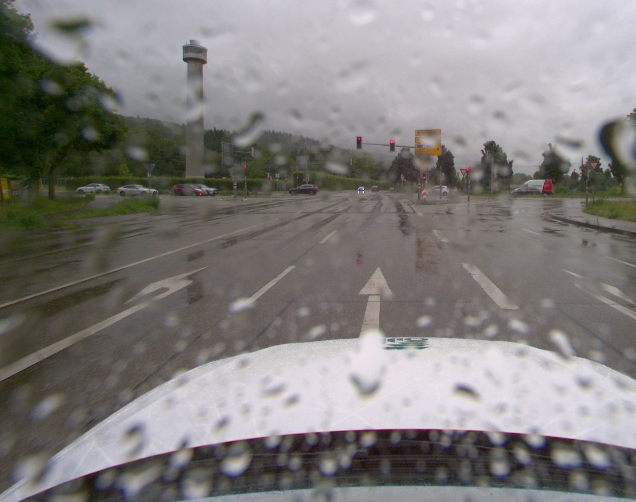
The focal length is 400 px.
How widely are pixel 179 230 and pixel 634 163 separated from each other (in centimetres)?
6860

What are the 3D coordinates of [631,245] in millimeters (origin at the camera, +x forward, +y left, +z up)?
(9628, -8471, 63)

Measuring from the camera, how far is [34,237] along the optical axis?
49.5 ft

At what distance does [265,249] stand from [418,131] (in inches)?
1258

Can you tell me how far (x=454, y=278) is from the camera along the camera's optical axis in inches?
258

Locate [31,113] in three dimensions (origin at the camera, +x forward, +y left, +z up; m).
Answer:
(23.14, 14.60, 7.24)

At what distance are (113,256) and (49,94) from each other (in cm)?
1868

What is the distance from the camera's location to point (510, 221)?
54.5ft

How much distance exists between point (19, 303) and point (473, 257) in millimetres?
7435

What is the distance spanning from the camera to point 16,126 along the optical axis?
22.5m

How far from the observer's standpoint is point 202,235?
13365mm

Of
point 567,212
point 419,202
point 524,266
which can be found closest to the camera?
point 524,266

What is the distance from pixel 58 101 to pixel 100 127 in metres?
8.62

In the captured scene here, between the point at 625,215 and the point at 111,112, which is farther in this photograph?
the point at 111,112

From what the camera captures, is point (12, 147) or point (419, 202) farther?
point (419, 202)

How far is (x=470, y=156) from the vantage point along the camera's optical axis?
36.4m

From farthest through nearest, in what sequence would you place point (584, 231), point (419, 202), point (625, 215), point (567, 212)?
point (419, 202), point (567, 212), point (625, 215), point (584, 231)

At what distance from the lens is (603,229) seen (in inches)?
544

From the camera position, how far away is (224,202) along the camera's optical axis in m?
35.7

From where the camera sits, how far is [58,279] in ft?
25.5

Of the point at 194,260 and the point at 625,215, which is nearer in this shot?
the point at 194,260

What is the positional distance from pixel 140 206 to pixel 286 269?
21.3 meters

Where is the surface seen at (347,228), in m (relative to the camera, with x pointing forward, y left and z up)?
(14.40, -1.14, 0.82)
